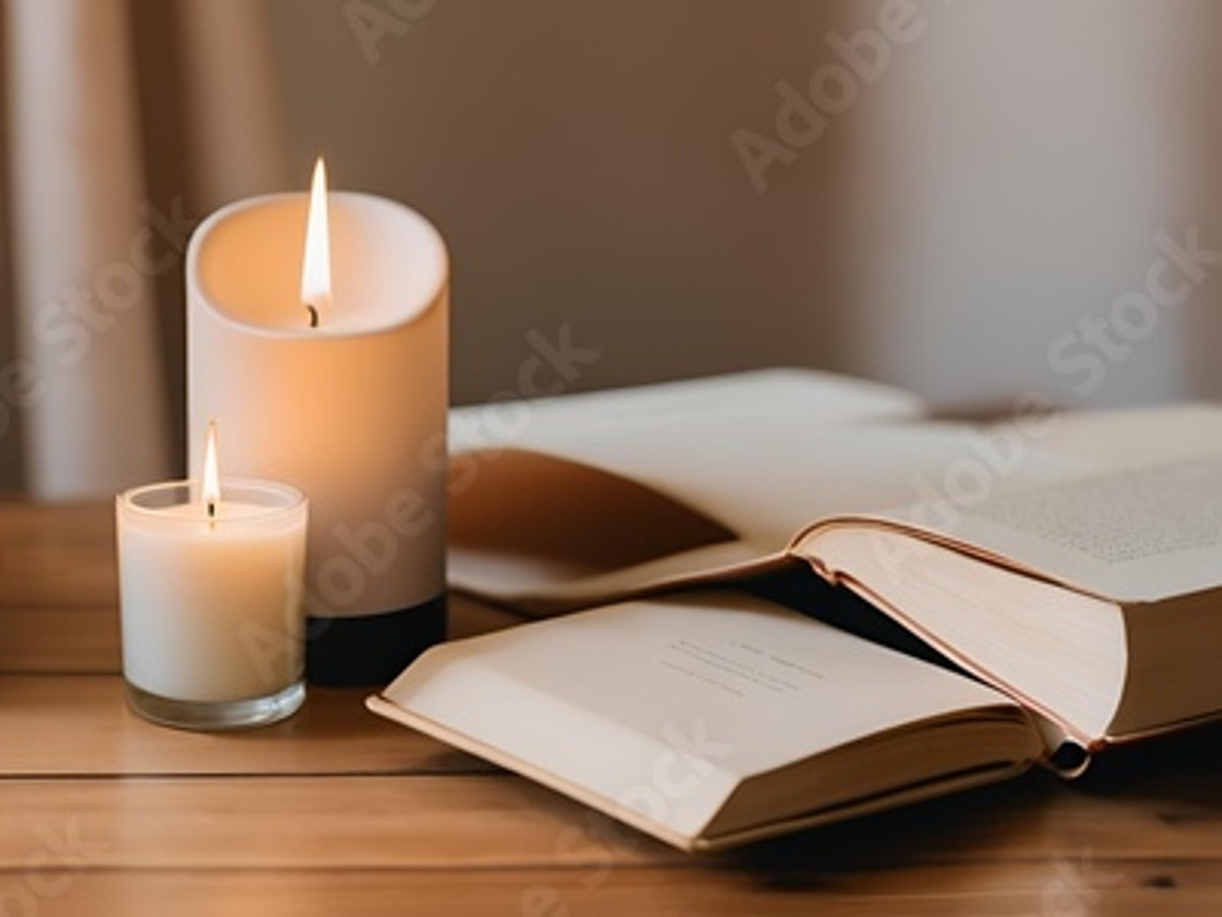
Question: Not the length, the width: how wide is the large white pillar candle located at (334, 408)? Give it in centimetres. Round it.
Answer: 9 cm

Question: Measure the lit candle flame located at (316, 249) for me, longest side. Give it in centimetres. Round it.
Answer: 6 cm

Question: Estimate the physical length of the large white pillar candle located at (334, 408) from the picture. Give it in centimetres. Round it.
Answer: 16 cm

